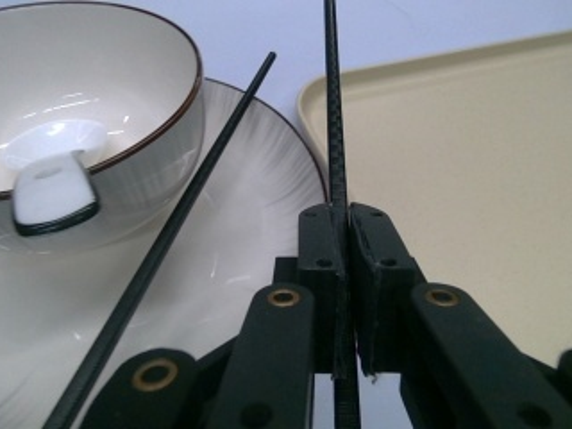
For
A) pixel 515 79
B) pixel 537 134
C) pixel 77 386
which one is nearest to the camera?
pixel 77 386

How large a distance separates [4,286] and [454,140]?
240mm

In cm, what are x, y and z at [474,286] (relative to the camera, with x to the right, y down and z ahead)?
(8.6, 3.3, 17.2)

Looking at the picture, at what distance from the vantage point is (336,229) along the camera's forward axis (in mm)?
97

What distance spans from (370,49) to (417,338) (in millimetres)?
270

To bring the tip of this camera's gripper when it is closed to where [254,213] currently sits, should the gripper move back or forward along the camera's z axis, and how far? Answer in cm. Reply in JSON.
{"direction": "forward", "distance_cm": 7.4}

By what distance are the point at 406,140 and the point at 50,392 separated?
0.683 ft

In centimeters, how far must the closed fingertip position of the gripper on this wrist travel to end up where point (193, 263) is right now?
8.1

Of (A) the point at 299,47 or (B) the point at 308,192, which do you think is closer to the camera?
(B) the point at 308,192

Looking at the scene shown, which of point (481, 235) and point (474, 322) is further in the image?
point (481, 235)

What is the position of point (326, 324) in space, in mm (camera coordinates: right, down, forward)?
(8, 22, 78)

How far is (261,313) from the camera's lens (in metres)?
0.067

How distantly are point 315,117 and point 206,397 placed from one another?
0.197m

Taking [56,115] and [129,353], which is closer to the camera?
[129,353]

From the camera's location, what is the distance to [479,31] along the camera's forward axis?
0.314 metres

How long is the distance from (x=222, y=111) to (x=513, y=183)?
6.52 inches

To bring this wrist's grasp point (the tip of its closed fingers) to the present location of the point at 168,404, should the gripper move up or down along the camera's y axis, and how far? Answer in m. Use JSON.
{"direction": "down", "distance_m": 0.017}

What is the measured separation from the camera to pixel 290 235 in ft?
0.577

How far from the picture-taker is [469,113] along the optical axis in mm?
246

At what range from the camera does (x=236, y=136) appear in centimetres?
20.9

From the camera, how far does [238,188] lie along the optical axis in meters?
0.196

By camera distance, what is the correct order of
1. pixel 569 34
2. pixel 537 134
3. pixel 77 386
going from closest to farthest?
pixel 77 386, pixel 537 134, pixel 569 34

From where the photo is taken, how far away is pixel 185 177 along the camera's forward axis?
0.500 feet

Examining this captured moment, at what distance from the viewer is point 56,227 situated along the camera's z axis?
0.084m

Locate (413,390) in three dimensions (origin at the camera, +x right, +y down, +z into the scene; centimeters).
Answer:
(2.4, 3.3, 7.1)

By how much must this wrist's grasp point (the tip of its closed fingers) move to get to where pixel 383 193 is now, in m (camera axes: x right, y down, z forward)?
(0.038, -0.018, 0.090)

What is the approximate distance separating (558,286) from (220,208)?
162mm
